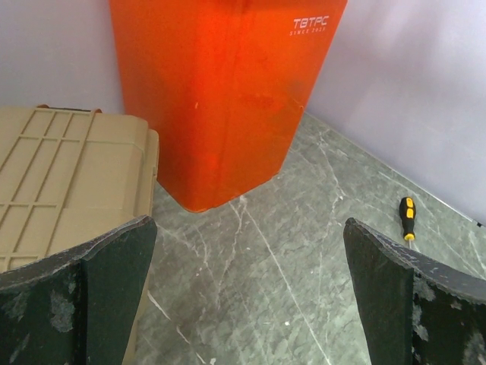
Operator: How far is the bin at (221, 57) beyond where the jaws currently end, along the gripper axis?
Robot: Depth-wise, along the approach, the bin at (221, 57) lies in front of the fingers by 26.1 cm.
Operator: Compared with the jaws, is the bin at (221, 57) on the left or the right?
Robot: For alignment with the bin at (221, 57), the direction of travel is left.
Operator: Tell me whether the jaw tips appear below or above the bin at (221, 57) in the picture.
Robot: In the picture, the jaw tips are below the bin at (221, 57).
